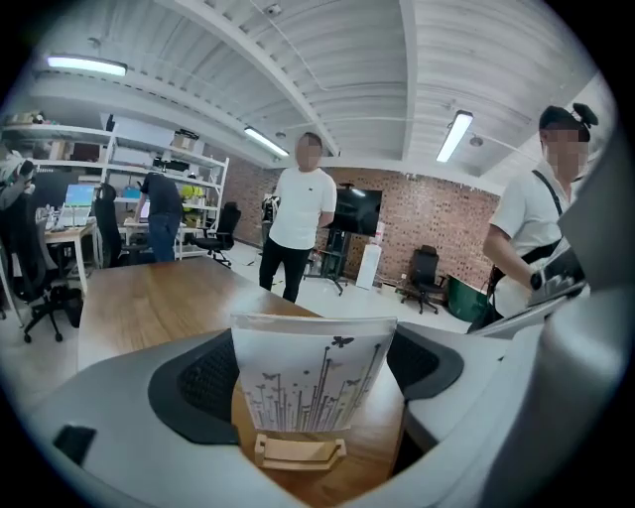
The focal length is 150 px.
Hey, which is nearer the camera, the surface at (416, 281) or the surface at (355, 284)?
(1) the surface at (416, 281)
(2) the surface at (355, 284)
(1)
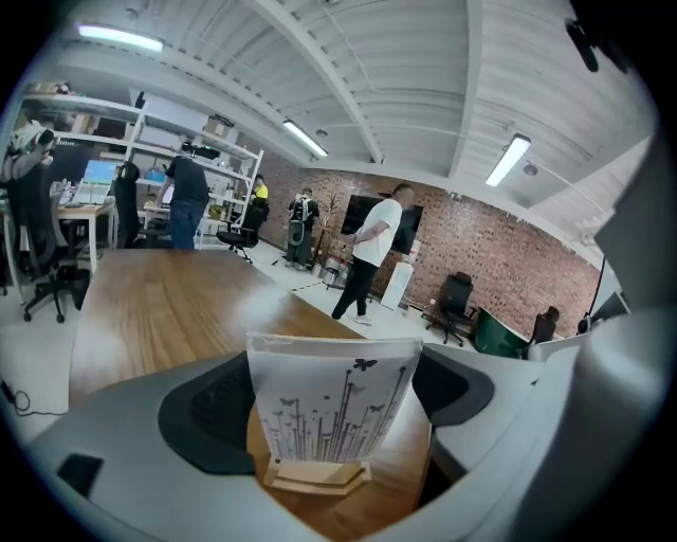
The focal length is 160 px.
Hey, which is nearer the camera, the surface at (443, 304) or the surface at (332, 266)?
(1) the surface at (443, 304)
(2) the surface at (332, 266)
(1)
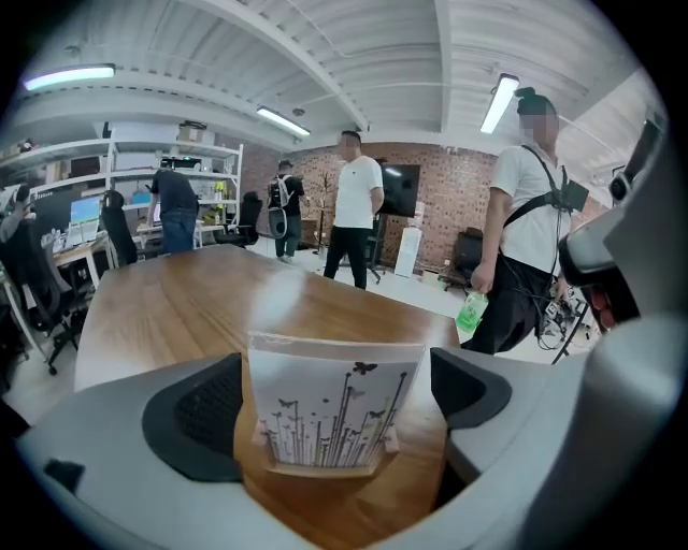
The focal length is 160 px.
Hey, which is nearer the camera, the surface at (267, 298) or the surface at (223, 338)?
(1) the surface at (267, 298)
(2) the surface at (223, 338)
(2)
